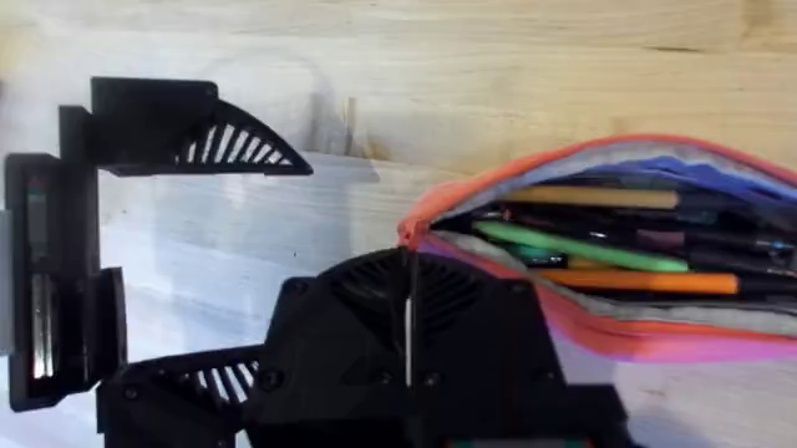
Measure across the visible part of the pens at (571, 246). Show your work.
Physical size ≈ 11.3 cm
Endpoints: (474, 226), (687, 271)
Apparent size = √((687 − 474)² + (271 − 226)²) = 218 px
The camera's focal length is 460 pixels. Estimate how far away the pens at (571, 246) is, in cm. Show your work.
Distance from the camera = focal length × physical size / apparent size = 460 × 11.3 / 218 = 23.8 cm
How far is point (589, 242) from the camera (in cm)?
25.2
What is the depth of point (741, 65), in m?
0.27
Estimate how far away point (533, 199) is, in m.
0.26
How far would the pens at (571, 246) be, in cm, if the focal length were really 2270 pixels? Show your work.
Distance from the camera = focal length × physical size / apparent size = 2270 × 11.3 / 218 = 117.7 cm
